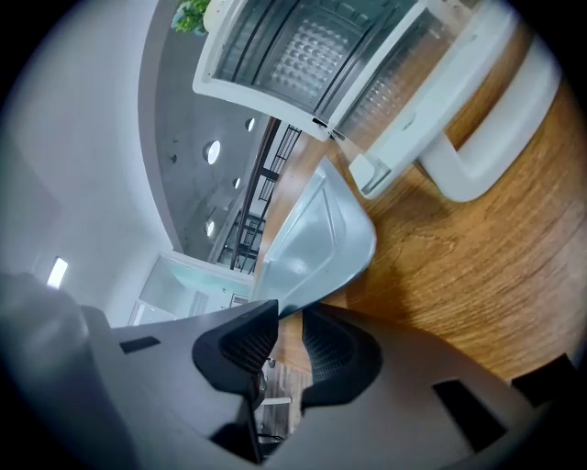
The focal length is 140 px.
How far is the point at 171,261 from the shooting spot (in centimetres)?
214.3

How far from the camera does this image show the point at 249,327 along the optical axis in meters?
0.07

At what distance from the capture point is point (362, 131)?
16.0 cm

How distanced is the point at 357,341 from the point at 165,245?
3334 mm

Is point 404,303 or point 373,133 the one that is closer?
point 404,303

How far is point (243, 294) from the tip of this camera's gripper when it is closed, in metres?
3.24

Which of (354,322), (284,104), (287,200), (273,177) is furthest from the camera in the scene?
(273,177)

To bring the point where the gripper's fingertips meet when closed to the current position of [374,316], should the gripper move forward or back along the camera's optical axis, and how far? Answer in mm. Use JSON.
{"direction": "back", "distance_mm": 21}

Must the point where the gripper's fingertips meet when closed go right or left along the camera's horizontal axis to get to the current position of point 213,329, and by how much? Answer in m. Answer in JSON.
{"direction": "left", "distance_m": 0.032}

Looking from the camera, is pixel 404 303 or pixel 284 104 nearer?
pixel 404 303

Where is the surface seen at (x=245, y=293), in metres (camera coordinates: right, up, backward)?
(-1.018, -1.342, -2.836)

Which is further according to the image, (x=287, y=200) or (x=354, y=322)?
(x=287, y=200)

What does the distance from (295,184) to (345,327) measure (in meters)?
0.42

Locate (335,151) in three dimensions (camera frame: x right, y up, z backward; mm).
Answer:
(80, 148, -227)

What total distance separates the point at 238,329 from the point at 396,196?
145mm

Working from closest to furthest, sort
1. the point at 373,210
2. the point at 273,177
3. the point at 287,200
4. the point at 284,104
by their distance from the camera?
the point at 373,210
the point at 284,104
the point at 287,200
the point at 273,177

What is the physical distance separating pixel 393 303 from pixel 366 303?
0.02m

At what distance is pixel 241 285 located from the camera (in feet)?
8.48

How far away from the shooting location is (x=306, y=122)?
0.20m

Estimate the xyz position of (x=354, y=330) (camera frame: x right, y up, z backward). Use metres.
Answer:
(0.033, -0.051, -0.059)

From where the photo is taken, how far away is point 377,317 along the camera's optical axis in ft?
0.27

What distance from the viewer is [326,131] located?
0.20 metres

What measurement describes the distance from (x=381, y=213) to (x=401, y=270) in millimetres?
52

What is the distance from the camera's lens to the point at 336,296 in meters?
0.14

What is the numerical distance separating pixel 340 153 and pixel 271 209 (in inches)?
22.14

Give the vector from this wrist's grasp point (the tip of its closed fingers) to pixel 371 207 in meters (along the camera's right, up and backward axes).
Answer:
(0.084, 0.078, -0.014)

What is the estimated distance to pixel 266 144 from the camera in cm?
95.1
